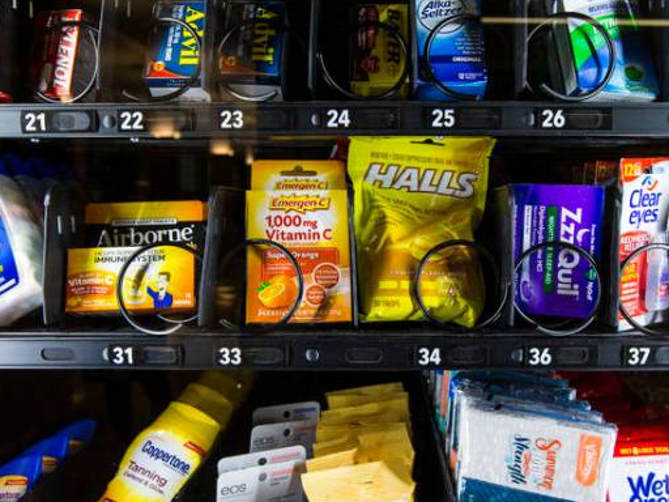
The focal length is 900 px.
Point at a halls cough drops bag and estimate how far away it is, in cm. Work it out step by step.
Location: (418, 224)
Endpoints: (417, 139), (420, 319)
Apparent size = sqrt((420 - 417)**2 + (319 - 139)**2) = 180 px
Actual size ~ 13.9 cm
Distance = focal length * actual size / apparent size = 900 * 13.9 / 180 = 69.5 cm
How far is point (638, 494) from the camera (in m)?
0.661
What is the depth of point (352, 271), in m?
0.657
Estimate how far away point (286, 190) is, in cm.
68.8
